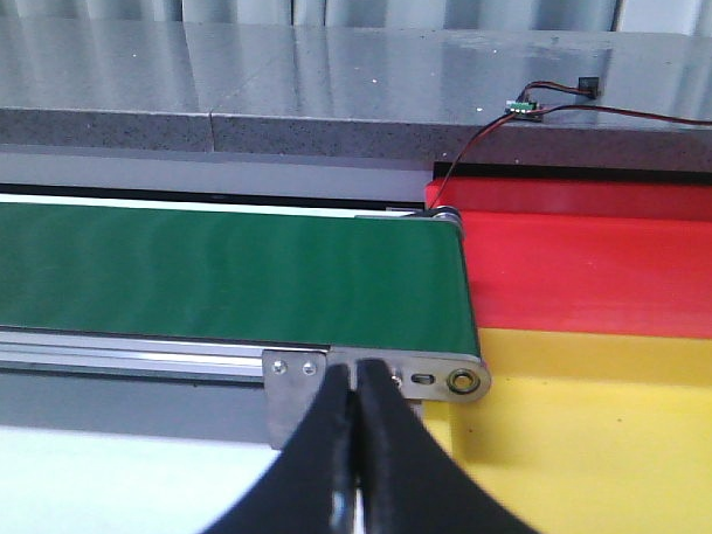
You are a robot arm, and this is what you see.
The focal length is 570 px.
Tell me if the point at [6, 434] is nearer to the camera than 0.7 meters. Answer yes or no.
yes
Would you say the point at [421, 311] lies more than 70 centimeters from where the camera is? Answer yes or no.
no
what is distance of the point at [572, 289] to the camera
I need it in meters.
Depth: 0.463 meters.
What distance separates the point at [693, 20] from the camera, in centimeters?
The point at [693, 20] sits about 105.8 centimeters away.
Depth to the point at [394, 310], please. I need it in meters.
Roughly 0.321 meters.
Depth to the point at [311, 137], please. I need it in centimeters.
It's 55.7 centimeters away.
